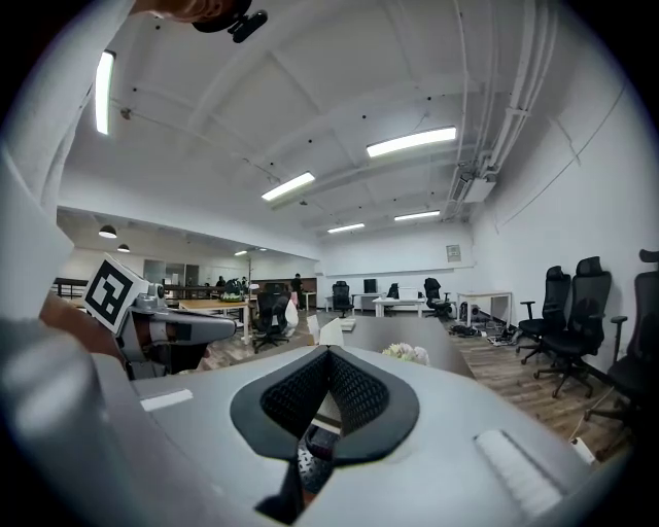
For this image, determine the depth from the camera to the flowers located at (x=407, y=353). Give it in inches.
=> approximately 16.7 in
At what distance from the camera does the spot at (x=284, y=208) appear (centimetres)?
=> approximately 454.0 cm
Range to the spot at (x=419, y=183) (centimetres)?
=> approximately 320.6 cm
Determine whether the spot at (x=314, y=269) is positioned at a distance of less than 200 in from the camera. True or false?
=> false
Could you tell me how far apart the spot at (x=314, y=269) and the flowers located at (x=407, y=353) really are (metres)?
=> approximately 6.142 m
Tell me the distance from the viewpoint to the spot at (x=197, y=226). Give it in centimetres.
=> approximately 264.8 cm
